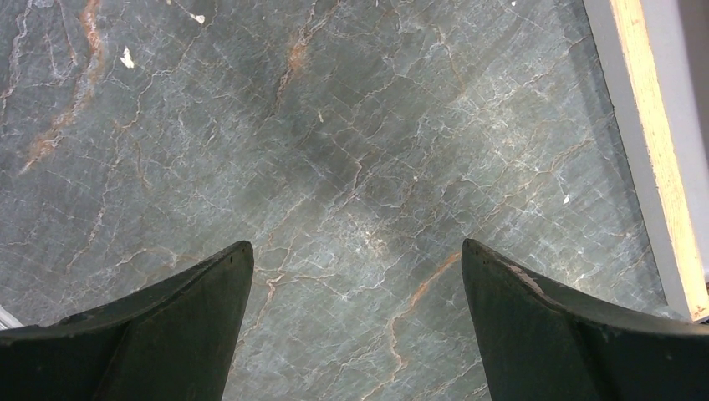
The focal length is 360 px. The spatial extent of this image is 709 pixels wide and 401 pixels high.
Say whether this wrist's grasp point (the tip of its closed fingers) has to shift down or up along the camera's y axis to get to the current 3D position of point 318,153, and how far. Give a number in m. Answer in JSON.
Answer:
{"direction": "up", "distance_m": 0.049}

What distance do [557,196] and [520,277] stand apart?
0.173 metres

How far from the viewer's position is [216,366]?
0.109 metres

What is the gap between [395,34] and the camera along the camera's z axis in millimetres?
207

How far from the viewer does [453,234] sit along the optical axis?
0.250 metres

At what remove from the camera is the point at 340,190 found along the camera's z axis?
0.772 feet

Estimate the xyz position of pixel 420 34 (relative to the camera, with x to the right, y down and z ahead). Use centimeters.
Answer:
(3.5, -9.7, 20.8)

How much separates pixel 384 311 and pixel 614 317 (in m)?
0.207

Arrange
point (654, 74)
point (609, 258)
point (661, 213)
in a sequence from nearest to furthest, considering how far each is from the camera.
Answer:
point (654, 74)
point (661, 213)
point (609, 258)

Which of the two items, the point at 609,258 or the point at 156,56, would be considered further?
the point at 609,258

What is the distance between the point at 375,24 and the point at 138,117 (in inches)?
5.91

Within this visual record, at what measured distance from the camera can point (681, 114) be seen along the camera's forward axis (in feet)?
0.758

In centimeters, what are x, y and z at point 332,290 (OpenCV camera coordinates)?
(-2.0, 6.3, 25.9)

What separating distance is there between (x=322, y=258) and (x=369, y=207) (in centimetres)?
4.9

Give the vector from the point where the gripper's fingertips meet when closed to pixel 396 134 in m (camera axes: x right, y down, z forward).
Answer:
(0.025, -0.061, 0.076)

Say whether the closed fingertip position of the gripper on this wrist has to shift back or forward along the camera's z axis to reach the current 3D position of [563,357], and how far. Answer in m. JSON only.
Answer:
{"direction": "back", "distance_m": 0.075}

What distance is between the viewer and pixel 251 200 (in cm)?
23.4

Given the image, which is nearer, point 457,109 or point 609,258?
point 457,109

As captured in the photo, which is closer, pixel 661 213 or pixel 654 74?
pixel 654 74

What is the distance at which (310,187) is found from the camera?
0.234 metres

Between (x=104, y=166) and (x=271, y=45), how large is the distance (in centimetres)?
12.8

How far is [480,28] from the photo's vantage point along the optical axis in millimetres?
209

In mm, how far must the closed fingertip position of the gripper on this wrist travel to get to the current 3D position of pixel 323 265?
108

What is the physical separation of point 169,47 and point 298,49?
0.072 m

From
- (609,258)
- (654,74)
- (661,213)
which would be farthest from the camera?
(609,258)

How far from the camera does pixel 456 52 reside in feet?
0.696

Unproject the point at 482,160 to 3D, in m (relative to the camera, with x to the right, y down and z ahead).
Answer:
(0.080, -0.027, 0.234)
